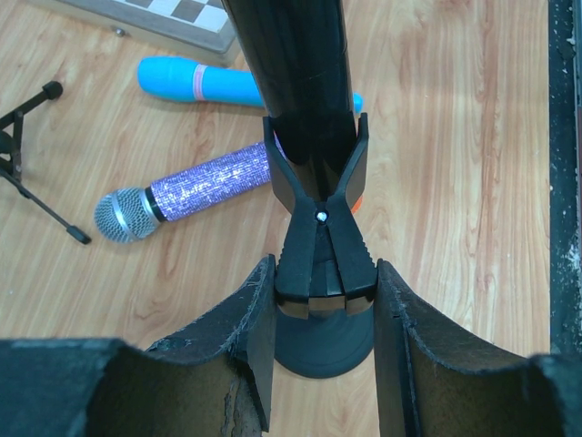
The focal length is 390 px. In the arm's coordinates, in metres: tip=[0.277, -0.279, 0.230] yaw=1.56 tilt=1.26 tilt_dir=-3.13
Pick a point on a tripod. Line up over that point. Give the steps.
Tripod: pixel (2, 143)
Spot straight below the gripper: (327, 268)
Offset right in the picture ≈ -0.310 m
Offset up in the picture ≈ 0.155 m
Picture right, in the arm's axes = (cos(yaw), sin(yaw)) = (cos(1.56), sin(1.56)) = (0.011, 1.000)
Picture up, in the arm's axes = (-sin(yaw), cos(yaw)) = (-1.000, 0.011)
Move = offset right × picture right + offset up × picture up = -0.310 × (0.011, 1.000) + 0.155 × (-1.000, 0.011) = (-0.158, -0.308) m
Target = tip + move = (0.277, -0.279) + (-0.158, -0.308) = (0.119, -0.587) m
Distance to move = √((-0.158)² + (-0.308)²) = 0.346 m
Lined up already (within 0.02 m)? 0.346 ≥ 0.02, so no
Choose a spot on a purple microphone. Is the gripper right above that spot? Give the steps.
Purple microphone: pixel (133, 209)
Spot straight below the gripper: (327, 268)
Offset right in the picture ≈ -0.186 m
Offset up in the picture ≈ 0.096 m
Picture right, in the arm's axes = (cos(yaw), sin(yaw)) = (cos(1.56), sin(1.56)) = (0.011, 1.000)
Picture up, in the arm's axes = (-sin(yaw), cos(yaw)) = (-1.000, 0.011)
Move = offset right × picture right + offset up × picture up = -0.186 × (0.011, 1.000) + 0.096 × (-1.000, 0.011) = (-0.098, -0.185) m
Target = tip + move = (0.277, -0.279) + (-0.098, -0.185) = (0.179, -0.464) m
Distance to move = √((-0.098)² + (-0.185)²) = 0.209 m
Lined up (within 0.02 m)? 0.209 ≥ 0.02, so no
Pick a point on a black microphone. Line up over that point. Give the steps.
Black microphone: pixel (291, 34)
Spot straight below the gripper: (327, 268)
Offset right in the picture ≈ -0.009 m
Offset up in the picture ≈ 0.063 m
Picture right, in the arm's axes = (cos(yaw), sin(yaw)) = (cos(1.56), sin(1.56)) = (0.011, 1.000)
Picture up, in the arm's axes = (-sin(yaw), cos(yaw)) = (-1.000, 0.011)
Move = offset right × picture right + offset up × picture up = -0.009 × (0.011, 1.000) + 0.063 × (-1.000, 0.011) = (-0.063, -0.008) m
Target = tip + move = (0.277, -0.279) + (-0.063, -0.008) = (0.214, -0.287) m
Distance to move = √((-0.063)² + (-0.008)²) = 0.064 m
Lined up already (within 0.02 m)? 0.064 ≥ 0.02, so no
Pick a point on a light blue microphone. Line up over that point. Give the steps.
Light blue microphone: pixel (178, 79)
Spot straight below the gripper: (327, 268)
Offset right in the picture ≈ -0.169 m
Offset up in the picture ≈ 0.243 m
Picture right, in the arm's axes = (cos(yaw), sin(yaw)) = (cos(1.56), sin(1.56)) = (0.011, 1.000)
Picture up, in the arm's axes = (-sin(yaw), cos(yaw)) = (-1.000, 0.011)
Move = offset right × picture right + offset up × picture up = -0.169 × (0.011, 1.000) + 0.243 × (-1.000, 0.011) = (-0.245, -0.166) m
Target = tip + move = (0.277, -0.279) + (-0.245, -0.166) = (0.032, -0.445) m
Distance to move = √((-0.245)² + (-0.166)²) = 0.296 m
Lined up already (within 0.02 m)? 0.296 ≥ 0.02, so no
